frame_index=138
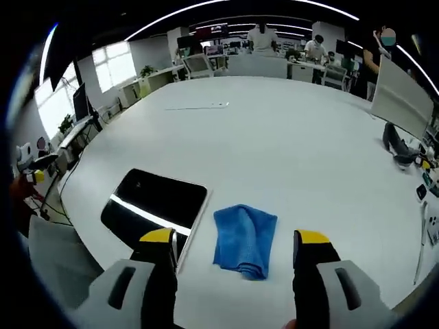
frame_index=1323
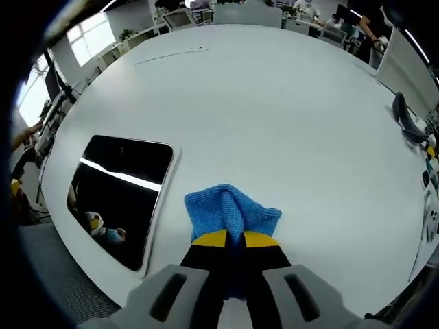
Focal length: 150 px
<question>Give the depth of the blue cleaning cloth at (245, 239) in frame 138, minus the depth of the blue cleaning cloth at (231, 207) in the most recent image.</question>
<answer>2.3 inches</answer>
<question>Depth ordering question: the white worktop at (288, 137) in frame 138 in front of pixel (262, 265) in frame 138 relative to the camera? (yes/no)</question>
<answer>no</answer>
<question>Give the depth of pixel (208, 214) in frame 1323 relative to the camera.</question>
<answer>about 4.5 inches</answer>
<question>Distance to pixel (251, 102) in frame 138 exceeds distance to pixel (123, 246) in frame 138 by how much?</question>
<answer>about 12.9 inches</answer>
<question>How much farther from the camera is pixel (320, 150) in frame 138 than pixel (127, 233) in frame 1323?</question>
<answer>6.9 inches</answer>
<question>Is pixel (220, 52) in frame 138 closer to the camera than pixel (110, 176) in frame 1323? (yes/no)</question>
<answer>no</answer>
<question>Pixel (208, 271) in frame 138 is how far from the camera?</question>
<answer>about 6.0 inches</answer>
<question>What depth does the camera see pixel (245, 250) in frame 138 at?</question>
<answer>about 5.8 inches</answer>
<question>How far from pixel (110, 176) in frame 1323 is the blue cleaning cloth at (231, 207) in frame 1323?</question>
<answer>about 6.3 inches</answer>
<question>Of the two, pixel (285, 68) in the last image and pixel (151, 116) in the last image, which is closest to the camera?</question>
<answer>pixel (151, 116) in the last image</answer>
